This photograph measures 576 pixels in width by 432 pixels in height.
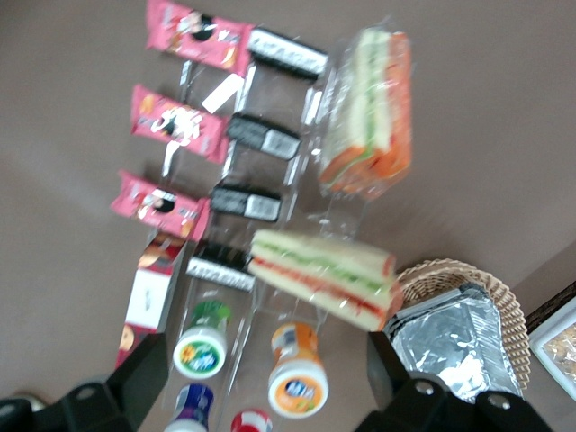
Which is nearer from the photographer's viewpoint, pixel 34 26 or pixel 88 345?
pixel 34 26

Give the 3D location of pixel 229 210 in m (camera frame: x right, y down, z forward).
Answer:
(-0.065, -0.007, 0.357)

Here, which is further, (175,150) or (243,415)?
(175,150)

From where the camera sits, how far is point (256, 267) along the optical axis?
352 millimetres

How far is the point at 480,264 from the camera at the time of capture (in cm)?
54.0

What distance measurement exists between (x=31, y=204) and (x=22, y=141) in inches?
3.51

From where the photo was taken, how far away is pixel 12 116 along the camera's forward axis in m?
0.46

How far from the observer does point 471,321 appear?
0.48 meters

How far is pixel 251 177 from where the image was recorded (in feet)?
1.59

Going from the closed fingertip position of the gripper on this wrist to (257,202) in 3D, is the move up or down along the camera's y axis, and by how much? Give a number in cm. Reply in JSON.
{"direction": "up", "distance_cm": 6.8}

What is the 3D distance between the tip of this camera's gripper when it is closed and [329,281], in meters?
0.15

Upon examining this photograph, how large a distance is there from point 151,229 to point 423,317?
1.334 feet

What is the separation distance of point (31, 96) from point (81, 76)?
0.239 feet

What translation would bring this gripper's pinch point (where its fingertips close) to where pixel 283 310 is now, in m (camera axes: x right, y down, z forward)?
(-0.004, 0.091, 0.379)

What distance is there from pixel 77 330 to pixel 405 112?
580 mm

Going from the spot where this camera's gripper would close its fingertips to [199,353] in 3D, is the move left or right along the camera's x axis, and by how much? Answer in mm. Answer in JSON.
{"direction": "left", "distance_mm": 90}

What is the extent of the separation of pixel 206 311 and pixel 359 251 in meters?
0.22

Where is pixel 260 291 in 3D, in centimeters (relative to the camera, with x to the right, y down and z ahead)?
(-4.7, 11.2, 52.1)

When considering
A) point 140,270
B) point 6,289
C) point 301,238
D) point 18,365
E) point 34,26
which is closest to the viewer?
point 301,238

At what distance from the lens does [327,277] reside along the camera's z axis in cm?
30.0

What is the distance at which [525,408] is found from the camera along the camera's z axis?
0.284 feet

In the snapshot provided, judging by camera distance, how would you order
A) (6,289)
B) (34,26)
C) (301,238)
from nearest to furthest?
1. (301,238)
2. (34,26)
3. (6,289)

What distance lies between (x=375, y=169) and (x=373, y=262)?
0.260 feet

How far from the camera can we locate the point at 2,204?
493 mm

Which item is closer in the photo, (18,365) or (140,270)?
(140,270)

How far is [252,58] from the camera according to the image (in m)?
0.33

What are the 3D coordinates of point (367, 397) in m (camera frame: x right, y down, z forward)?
(0.132, 0.316, 0.601)
